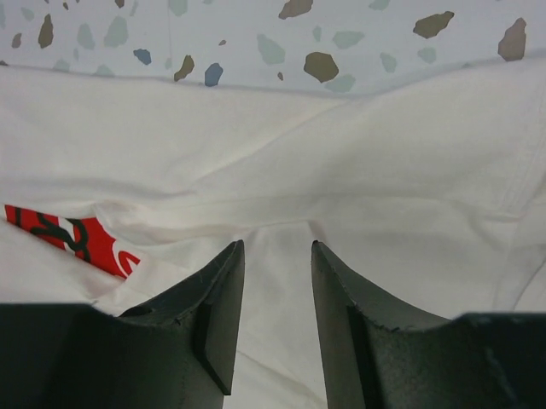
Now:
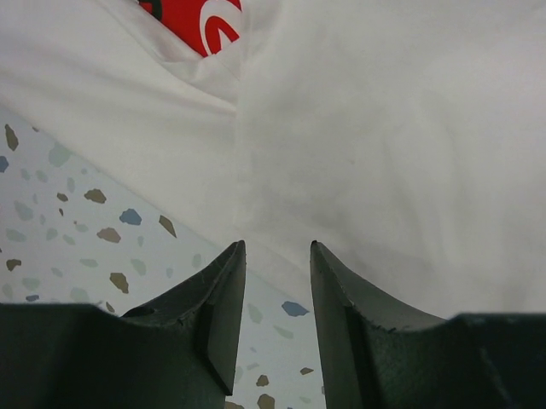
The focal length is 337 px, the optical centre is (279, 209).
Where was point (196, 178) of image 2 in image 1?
hidden
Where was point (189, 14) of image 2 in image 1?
[106, 252]
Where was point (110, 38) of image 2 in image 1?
[63, 278]
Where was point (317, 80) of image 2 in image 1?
hidden
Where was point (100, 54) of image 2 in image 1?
[59, 289]
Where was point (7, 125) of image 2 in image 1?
hidden
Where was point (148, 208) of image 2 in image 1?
hidden
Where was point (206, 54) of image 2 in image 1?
[124, 276]
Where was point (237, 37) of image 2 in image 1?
[139, 261]
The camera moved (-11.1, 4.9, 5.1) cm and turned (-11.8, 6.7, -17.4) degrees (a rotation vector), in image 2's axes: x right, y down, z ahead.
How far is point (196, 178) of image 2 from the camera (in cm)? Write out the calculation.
Same point in image 1: hidden, so can't triangulate
Depth by eye ≈ 22.1 cm
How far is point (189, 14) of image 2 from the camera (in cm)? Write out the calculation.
Same point in image 1: (106, 252)
Lens distortion: small
Without the rotation = (106, 252) rotated by (11.8, -6.7, 17.4) degrees = (56, 119)
Disparity in x = 56 - 189 = -133 px
Pixels from centre = 56 - 279 = -223 px
Depth = (focal length × move right - pixels from centre × move ahead) / disparity = (337 × (-11.1) - (-223) × 5.1) / (-133) = (-3740.7 - (-1137.3)) / (-133) = -2603.4 / (-133) = 19.6 cm
